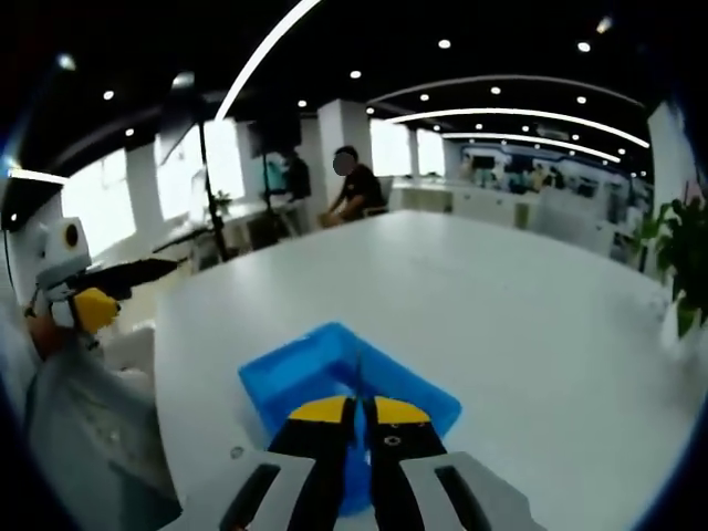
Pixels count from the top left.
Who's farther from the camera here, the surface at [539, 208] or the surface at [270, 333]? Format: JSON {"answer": "surface at [539, 208]"}
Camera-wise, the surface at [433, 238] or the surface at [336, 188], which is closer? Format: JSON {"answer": "surface at [433, 238]"}
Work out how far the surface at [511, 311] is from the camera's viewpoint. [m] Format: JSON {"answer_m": 0.327}
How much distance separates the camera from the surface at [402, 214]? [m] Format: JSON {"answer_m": 1.097}
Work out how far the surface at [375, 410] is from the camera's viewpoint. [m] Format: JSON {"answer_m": 0.085}
